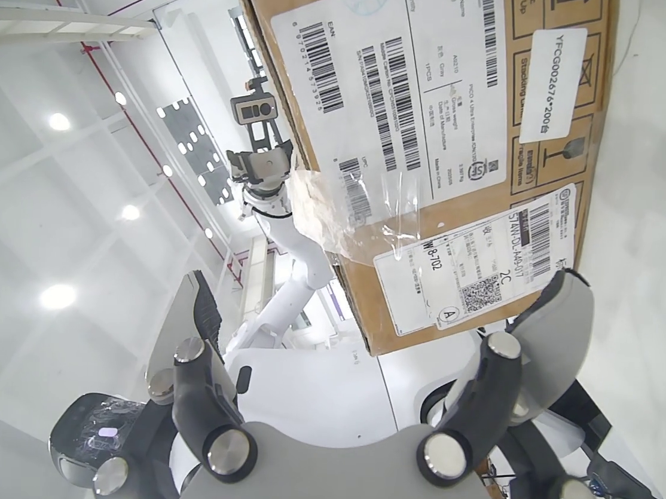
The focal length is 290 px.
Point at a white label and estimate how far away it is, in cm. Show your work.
Pixel: (557, 50)
Endpoints: (545, 139), (560, 29)
Span in pixels = sqrt((560 - 545)**2 + (139 - 29)**2) = 111 px
Physical span ~ 5.2 cm
Distance = focal length * physical span / span in pixels = 290 * 5.2 / 111 = 13.6 cm
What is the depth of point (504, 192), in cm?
16.0
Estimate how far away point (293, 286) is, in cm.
79.4
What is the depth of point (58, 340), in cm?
306.6
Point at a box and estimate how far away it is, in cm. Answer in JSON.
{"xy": [392, 37], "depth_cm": 11.7}
